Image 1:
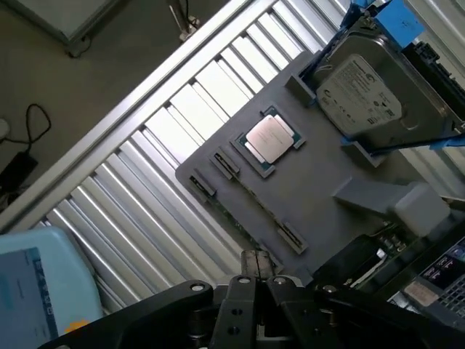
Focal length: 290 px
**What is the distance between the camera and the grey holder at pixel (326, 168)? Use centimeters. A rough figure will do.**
32

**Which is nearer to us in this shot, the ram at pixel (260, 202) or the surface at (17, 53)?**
ram at pixel (260, 202)

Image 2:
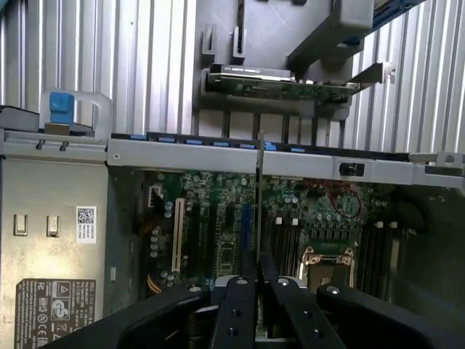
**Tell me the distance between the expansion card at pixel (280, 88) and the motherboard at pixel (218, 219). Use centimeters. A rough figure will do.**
17

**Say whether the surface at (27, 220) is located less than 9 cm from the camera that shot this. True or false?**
False

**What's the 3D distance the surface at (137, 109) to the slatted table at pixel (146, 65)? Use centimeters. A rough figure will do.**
5

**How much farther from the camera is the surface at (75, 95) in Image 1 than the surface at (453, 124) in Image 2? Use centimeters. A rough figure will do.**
77

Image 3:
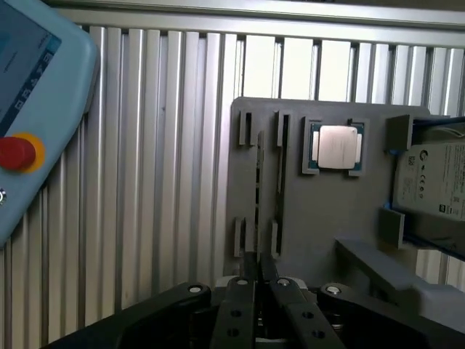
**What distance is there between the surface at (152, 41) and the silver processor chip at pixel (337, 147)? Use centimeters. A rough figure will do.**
22

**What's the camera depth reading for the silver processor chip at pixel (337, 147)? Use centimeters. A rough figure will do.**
28

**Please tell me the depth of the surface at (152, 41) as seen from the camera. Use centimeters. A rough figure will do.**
29

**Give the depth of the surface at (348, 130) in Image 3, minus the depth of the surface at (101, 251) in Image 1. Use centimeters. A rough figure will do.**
-6

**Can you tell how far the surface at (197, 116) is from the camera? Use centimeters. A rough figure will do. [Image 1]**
33

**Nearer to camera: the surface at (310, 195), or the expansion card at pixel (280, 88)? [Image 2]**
expansion card at pixel (280, 88)

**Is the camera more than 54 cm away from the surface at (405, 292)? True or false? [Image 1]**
False

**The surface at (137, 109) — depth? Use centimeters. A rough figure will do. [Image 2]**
35

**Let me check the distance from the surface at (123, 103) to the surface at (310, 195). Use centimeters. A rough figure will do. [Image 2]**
26

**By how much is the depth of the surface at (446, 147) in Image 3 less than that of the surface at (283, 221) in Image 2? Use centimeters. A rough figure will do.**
14

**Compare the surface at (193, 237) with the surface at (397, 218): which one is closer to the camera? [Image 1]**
surface at (397, 218)

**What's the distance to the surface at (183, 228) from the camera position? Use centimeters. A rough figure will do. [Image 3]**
30

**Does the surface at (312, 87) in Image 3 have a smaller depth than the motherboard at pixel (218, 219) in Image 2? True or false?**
True

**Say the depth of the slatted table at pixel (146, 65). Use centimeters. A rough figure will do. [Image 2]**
35

